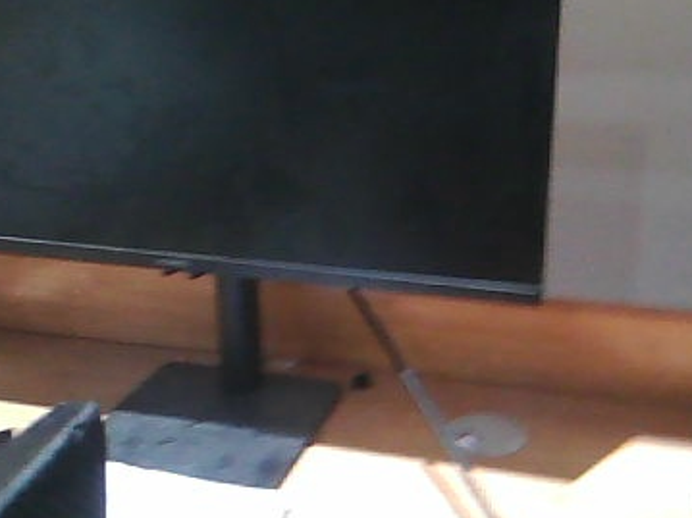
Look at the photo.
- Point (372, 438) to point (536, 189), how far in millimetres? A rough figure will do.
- Roughly 271 mm
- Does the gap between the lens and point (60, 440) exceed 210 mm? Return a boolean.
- False
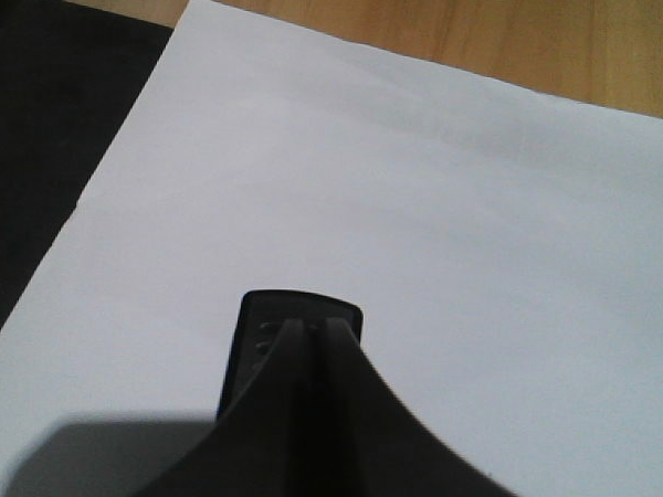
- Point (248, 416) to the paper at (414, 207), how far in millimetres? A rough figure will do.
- Roughly 157 mm
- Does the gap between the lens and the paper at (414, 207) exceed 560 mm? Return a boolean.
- False
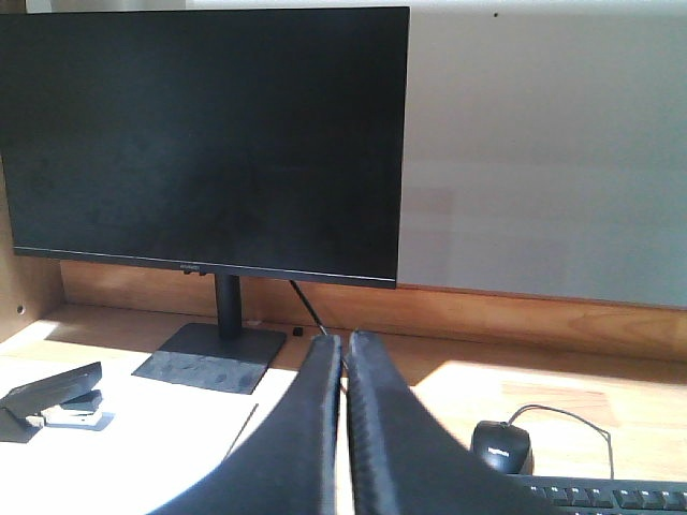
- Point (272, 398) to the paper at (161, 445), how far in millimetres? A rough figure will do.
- Roughly 146 mm
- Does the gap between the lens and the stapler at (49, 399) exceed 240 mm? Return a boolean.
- True
